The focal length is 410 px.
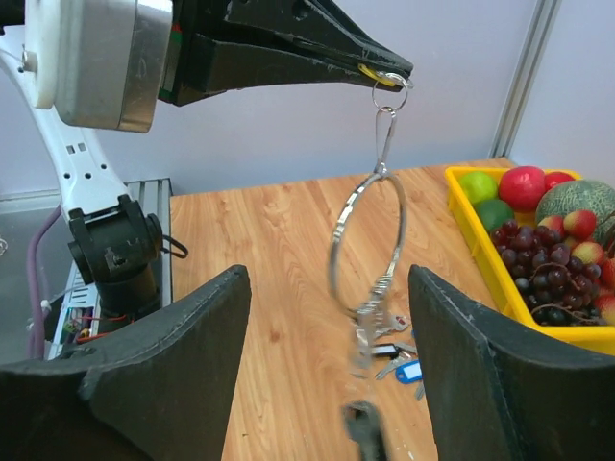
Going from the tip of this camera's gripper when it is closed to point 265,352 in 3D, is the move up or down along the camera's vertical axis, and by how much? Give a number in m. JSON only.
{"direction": "down", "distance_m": 0.125}

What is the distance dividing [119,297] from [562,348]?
48.5 cm

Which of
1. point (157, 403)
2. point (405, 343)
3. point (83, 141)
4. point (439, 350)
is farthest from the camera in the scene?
point (405, 343)

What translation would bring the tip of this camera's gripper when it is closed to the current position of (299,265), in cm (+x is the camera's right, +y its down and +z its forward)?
(-1.4, 3.4, 45.1)

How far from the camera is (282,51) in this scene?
182 millimetres

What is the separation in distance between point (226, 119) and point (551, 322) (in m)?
0.593

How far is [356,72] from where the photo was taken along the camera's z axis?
20.6cm

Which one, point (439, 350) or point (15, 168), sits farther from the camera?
point (15, 168)

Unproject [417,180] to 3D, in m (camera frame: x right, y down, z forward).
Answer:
(0.219, -0.100, 0.803)

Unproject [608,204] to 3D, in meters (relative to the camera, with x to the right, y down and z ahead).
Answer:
(0.407, -0.036, 0.528)

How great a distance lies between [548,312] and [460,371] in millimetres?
451

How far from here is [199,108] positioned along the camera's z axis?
0.719m

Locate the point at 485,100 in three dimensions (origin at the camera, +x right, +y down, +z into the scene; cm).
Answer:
(38.0, -27.7, 84.9)

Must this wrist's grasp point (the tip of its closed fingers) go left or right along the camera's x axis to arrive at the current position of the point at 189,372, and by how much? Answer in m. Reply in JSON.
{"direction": "left", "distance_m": 0.028}

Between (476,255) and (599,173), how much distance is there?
1.053 feet

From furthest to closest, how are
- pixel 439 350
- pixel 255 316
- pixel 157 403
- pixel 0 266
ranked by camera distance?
pixel 0 266
pixel 255 316
pixel 439 350
pixel 157 403

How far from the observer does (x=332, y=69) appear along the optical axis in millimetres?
199

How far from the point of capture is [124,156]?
0.737 m

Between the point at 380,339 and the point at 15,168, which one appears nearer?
the point at 380,339

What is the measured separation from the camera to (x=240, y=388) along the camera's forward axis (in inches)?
17.57

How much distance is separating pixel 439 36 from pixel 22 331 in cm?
79.1

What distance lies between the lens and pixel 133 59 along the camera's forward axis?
11.1cm

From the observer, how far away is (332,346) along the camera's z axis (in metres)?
0.490

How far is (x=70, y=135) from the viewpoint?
42.6 centimetres

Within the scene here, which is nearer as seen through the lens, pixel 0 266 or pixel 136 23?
pixel 136 23

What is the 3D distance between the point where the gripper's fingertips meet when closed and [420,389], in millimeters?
352

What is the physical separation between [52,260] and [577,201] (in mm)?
739
